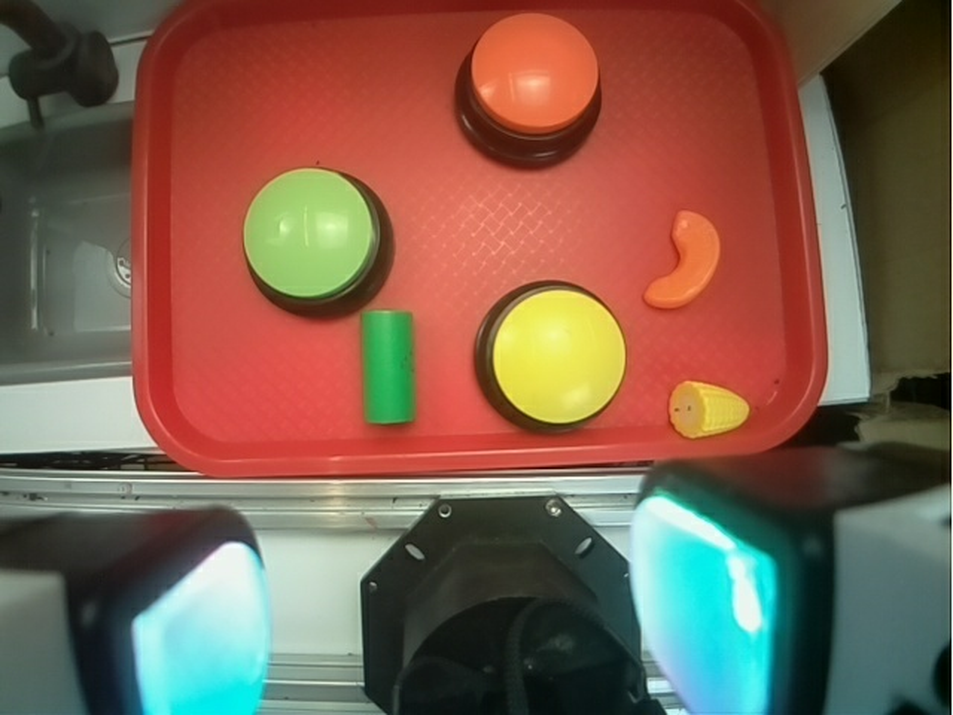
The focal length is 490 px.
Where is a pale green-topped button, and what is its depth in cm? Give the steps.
Pixel: (310, 237)
Opposite edges: (244, 233), (377, 233)
Size in pixels = 377 - 244 = 133 px
Real size ≈ 7.4 cm
Distance = focal length · real size / size in pixels = 490 · 7.4 / 133 = 27.3 cm
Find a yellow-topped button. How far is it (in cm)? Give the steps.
Pixel: (556, 355)
Opposite edges: (558, 288), (558, 423)
Size in pixels = 423 - 288 = 135 px
Real size ≈ 7.3 cm
Distance = focal length · real size / size in pixels = 490 · 7.3 / 135 = 26.5 cm
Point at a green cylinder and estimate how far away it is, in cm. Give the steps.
Pixel: (390, 365)
Opposite edges: (387, 310), (390, 423)
Size in pixels = √((390 - 387)² + (423 - 310)²) = 113 px
Real size ≈ 6.3 cm
Distance = focal length · real size / size in pixels = 490 · 6.3 / 113 = 27.3 cm
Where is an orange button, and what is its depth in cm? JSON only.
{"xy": [533, 81], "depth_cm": 26.3}
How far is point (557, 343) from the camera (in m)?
0.260
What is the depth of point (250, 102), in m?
0.298
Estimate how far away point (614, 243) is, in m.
0.297
